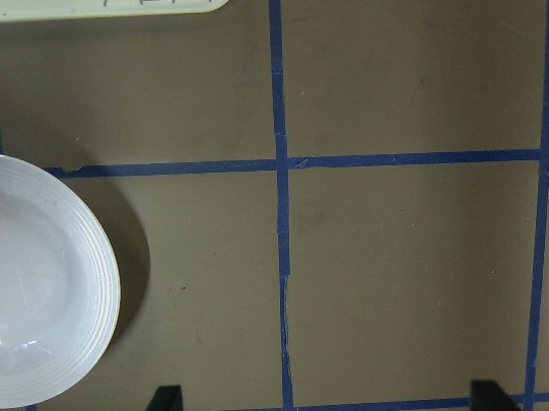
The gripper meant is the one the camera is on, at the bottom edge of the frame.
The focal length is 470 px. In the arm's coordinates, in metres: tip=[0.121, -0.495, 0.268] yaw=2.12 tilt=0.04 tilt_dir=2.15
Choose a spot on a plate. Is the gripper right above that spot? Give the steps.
Plate: at (41, 276)
Spot straight below the gripper: (291, 254)
Offset right in the image ≈ -0.224 m
Offset up in the image ≈ -0.012 m
Image right, in the arm's axes = (cos(yaw), sin(yaw)) = (cos(2.12), sin(2.12)) = (-0.522, 0.853)
Image up, in the arm's axes = (-sin(yaw), cos(yaw)) = (-0.853, -0.522)
Move = offset right × image right + offset up × image up = -0.224 × (-0.522, 0.853) + (-0.012) × (-0.853, -0.522) = (0.127, -0.185) m
Goal = tip + move = (0.121, -0.495) + (0.127, -0.185) = (0.248, -0.680) m
Distance to move = √(0.127² + (-0.185)²) = 0.224 m
Lined up (within 0.02 m)? 0.224 ≥ 0.02, so no
